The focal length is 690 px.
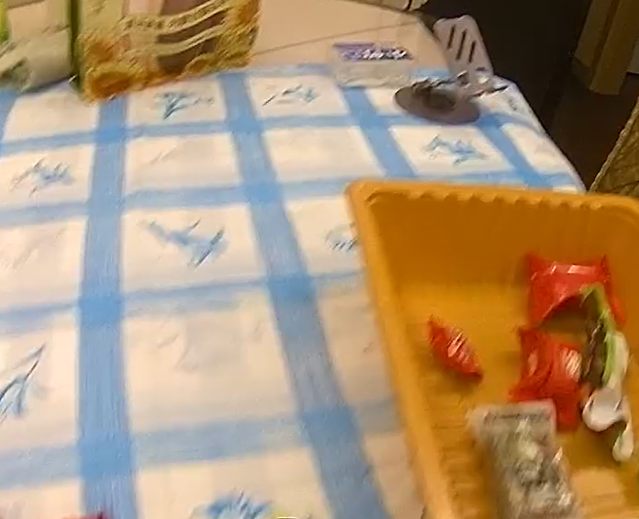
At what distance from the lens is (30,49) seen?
2.107 feet

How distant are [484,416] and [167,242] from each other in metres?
0.25

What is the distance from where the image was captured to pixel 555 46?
3.671 feet

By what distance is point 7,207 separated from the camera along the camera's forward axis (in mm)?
494

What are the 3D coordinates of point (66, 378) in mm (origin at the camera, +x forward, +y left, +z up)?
(370, 147, -62)

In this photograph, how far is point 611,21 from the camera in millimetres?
2593

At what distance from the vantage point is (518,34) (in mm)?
1099

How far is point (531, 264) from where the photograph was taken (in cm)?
44.4

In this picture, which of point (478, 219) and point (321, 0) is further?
point (321, 0)

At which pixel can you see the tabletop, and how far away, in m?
[113,336], 0.398 m

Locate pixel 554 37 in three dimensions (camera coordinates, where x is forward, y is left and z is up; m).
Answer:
(1.108, -0.389, 0.400)

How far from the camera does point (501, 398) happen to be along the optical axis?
38.0 cm

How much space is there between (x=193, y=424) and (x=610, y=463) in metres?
0.23

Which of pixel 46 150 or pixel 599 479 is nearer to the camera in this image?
pixel 599 479

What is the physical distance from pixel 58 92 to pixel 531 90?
83.2 cm

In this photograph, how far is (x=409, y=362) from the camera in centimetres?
31.0

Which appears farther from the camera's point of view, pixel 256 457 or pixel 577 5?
pixel 577 5

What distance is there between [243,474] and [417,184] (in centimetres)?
20.8
